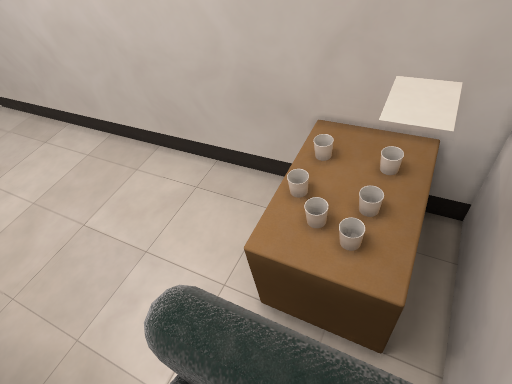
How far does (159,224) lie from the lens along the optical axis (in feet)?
5.541

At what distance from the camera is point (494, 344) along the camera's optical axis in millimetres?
735

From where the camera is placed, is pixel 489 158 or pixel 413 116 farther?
pixel 489 158

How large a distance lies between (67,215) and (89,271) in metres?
0.455

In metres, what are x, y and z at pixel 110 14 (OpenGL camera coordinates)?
(-0.671, 0.819, -1.504)

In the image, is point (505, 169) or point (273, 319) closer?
point (505, 169)

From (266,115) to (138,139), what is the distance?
3.563 feet

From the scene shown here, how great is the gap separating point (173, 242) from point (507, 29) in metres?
1.474

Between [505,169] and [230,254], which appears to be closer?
[505,169]

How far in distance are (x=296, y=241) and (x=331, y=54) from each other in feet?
2.227

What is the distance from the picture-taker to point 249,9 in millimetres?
1182

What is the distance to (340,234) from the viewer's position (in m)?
0.930

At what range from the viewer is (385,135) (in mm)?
1269

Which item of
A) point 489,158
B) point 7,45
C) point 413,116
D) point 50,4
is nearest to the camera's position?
point 413,116

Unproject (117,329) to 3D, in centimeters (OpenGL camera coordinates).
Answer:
(-57.2, -56.7, -134.5)

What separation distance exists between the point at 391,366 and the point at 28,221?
194.7 centimetres

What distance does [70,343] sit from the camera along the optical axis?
133.4 cm

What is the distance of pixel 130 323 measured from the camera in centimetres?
135.4

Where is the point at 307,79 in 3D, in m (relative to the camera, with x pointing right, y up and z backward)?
(0.203, 0.443, -1.282)

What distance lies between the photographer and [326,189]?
1.130m

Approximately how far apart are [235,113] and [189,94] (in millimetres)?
265

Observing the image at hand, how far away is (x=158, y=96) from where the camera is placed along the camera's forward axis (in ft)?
5.825

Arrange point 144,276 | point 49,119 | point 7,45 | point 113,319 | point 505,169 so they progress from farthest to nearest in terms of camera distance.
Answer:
point 49,119 → point 7,45 → point 144,276 → point 113,319 → point 505,169
